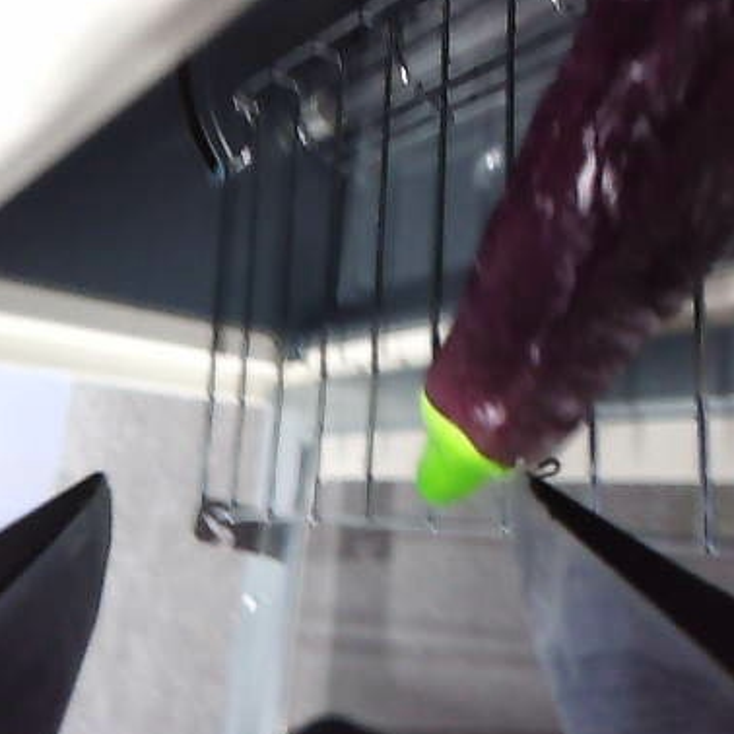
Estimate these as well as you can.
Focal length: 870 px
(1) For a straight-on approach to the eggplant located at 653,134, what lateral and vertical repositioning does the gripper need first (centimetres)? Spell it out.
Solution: five centimetres right; five centimetres up
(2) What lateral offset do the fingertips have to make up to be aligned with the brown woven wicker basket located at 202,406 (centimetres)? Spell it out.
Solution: brown woven wicker basket not found
